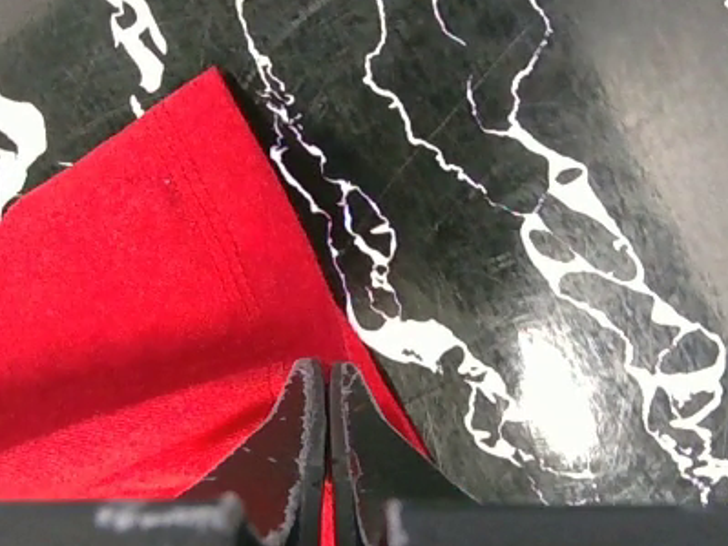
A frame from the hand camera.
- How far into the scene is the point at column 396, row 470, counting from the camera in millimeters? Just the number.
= 91
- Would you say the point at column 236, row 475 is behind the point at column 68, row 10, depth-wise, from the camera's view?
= nope
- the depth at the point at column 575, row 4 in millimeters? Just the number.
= 186
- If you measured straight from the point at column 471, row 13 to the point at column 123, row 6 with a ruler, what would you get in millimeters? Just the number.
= 96
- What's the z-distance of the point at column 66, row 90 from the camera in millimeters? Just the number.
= 206
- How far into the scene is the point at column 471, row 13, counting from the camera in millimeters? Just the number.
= 189
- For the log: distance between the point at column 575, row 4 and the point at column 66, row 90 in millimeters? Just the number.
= 143
